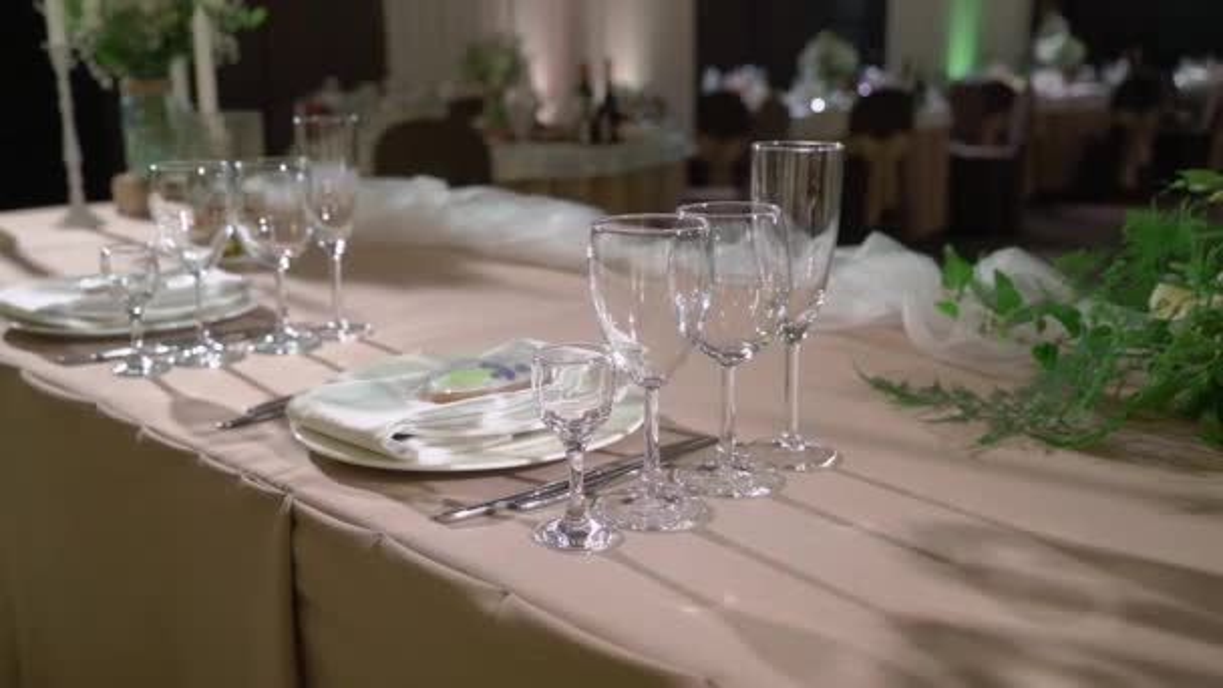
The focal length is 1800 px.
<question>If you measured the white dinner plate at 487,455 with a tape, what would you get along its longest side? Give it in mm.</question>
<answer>218 millimeters</answer>
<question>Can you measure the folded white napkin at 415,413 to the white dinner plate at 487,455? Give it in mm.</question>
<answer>59 millimeters</answer>
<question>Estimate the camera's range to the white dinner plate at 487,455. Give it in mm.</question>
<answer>1165 millimeters</answer>
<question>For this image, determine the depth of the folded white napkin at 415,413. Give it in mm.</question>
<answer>1184 millimeters</answer>
